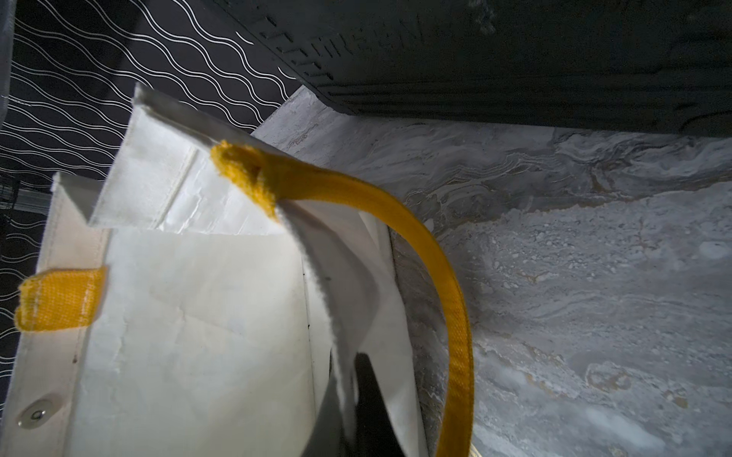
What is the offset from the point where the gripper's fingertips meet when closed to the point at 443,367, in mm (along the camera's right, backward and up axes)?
(78, -131, -68)

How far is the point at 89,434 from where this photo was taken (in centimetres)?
18.6

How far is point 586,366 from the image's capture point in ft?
0.564

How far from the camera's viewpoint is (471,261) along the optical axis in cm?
22.9

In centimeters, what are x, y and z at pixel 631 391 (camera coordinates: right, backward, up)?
(17.1, -15.8, -9.7)

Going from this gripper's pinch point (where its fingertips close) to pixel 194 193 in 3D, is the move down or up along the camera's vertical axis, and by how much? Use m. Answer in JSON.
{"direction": "up", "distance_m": 0.069}

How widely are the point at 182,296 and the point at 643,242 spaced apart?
1.139 ft

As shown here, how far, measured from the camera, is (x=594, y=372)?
169 mm

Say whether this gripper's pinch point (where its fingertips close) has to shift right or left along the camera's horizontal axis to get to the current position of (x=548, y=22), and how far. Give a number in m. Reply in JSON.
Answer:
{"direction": "right", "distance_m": 0.093}

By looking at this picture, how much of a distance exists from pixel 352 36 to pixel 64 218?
0.717ft

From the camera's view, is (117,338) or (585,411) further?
(117,338)

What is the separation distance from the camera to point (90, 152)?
568 millimetres

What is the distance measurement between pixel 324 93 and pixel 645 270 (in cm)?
30.7

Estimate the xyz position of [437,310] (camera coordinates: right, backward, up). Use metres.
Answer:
(0.077, -0.238, -0.075)

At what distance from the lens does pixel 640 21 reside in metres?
0.108

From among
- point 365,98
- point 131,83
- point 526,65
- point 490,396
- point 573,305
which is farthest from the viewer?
point 131,83

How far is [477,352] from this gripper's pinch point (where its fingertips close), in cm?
16.2

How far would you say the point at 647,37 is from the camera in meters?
0.113

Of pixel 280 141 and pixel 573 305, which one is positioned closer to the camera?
pixel 573 305

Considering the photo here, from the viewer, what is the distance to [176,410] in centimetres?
21.5

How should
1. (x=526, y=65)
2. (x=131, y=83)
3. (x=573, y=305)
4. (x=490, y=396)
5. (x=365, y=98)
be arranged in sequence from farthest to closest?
1. (x=131, y=83)
2. (x=365, y=98)
3. (x=490, y=396)
4. (x=573, y=305)
5. (x=526, y=65)

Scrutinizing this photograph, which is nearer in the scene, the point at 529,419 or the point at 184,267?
the point at 529,419

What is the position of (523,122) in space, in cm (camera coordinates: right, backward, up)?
(13.3, -20.2, 7.5)

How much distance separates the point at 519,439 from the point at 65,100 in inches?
31.03

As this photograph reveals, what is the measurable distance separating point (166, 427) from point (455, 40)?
0.342 metres

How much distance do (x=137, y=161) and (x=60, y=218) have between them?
78 mm

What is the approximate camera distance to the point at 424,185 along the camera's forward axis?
0.271m
